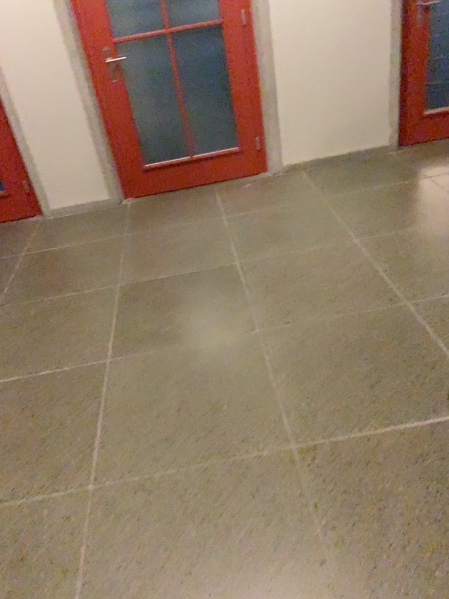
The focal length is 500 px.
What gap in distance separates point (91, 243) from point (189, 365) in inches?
62.6

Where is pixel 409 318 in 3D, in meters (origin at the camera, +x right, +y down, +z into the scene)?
(0.81, 0.11, 2.18)

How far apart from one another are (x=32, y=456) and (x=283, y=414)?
93 cm

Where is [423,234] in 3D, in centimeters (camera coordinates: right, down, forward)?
(111, -33, 276)

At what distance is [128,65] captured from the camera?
3.52 m

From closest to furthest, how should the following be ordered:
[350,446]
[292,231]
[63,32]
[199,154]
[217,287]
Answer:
[350,446]
[217,287]
[292,231]
[63,32]
[199,154]

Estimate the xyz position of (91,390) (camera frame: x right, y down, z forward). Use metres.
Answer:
(-0.55, 0.41, 2.08)

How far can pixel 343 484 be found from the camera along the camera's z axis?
5.03ft

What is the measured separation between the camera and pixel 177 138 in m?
3.78

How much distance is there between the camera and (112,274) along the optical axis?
2.94m

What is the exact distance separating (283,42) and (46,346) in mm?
2615

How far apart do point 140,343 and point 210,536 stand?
1.03 m

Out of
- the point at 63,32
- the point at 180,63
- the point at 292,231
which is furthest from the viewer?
the point at 180,63

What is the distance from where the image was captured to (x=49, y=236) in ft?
11.8

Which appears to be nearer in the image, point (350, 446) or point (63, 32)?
point (350, 446)

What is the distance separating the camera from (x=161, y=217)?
11.7 ft

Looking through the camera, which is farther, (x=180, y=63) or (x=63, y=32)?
(x=180, y=63)

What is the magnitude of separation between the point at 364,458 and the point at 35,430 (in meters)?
1.23

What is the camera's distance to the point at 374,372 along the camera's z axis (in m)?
1.93

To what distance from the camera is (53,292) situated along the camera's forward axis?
2.86 metres

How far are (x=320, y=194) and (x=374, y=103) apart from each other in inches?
35.8

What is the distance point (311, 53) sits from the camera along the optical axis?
3.55 metres

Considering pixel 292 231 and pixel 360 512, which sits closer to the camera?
pixel 360 512
